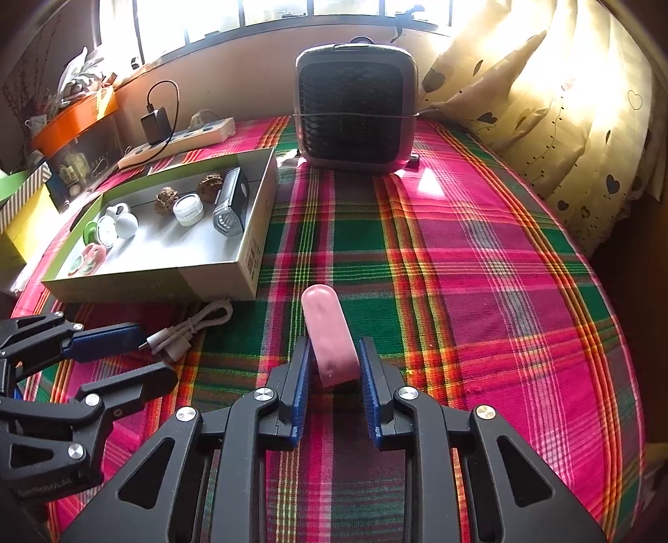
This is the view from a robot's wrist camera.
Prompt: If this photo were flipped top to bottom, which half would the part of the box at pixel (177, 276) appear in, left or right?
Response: left

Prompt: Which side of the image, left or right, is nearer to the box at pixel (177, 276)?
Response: left

